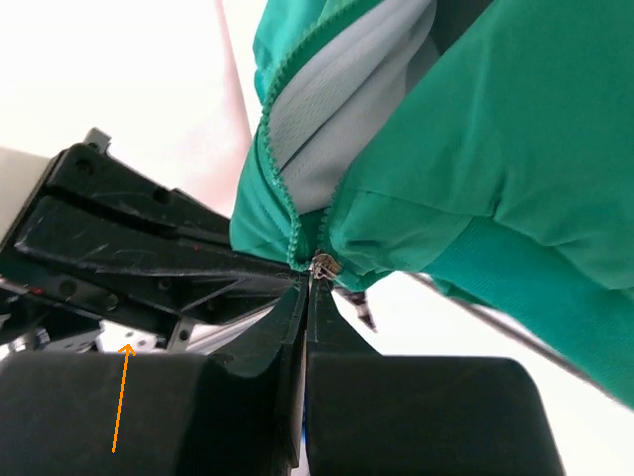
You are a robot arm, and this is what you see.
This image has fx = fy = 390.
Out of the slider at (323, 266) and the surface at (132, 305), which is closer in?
the slider at (323, 266)
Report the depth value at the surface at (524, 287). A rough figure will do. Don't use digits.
seven inches
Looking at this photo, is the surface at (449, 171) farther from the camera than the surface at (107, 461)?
yes
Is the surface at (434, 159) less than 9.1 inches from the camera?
yes
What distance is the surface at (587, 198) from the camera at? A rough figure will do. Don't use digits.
five inches
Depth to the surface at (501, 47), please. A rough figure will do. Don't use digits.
five inches
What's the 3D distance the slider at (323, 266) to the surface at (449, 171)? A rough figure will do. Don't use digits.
two inches
